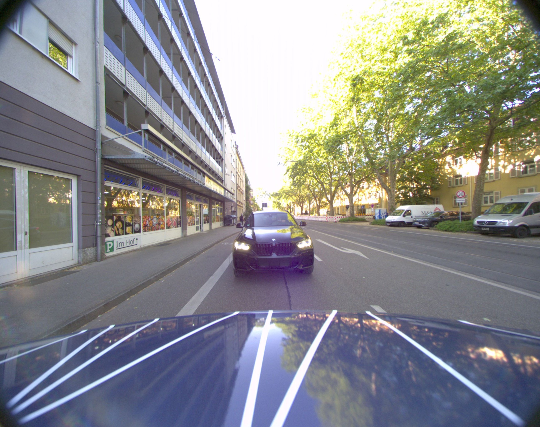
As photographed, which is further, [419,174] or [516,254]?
[419,174]

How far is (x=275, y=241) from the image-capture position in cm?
435

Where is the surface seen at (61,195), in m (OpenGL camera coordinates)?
(-5.37, 0.52, -4.86)

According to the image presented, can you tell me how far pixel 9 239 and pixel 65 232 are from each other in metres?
1.11

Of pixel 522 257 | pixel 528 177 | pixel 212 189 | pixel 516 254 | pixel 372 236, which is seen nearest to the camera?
pixel 522 257

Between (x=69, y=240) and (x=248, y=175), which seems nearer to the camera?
(x=69, y=240)

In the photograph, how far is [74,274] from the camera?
490 centimetres

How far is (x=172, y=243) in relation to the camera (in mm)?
10375

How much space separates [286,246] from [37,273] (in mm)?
5643

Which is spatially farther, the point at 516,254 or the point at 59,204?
the point at 516,254

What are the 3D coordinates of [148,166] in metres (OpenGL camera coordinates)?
(-4.05, 1.62, -6.29)

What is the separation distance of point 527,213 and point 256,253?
16.2m

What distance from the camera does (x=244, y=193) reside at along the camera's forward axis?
49549mm

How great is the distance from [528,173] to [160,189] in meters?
34.7

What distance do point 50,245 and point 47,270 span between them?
575 mm

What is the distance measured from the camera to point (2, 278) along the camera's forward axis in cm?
370

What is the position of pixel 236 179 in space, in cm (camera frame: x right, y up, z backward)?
(-669, 694, -3656)

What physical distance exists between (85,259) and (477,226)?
1968 centimetres

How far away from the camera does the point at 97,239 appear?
556cm

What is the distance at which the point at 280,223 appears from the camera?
6.55 m

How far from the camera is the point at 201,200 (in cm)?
1635

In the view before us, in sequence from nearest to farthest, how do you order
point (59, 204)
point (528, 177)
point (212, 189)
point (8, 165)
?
1. point (8, 165)
2. point (59, 204)
3. point (212, 189)
4. point (528, 177)

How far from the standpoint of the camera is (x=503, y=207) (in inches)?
497
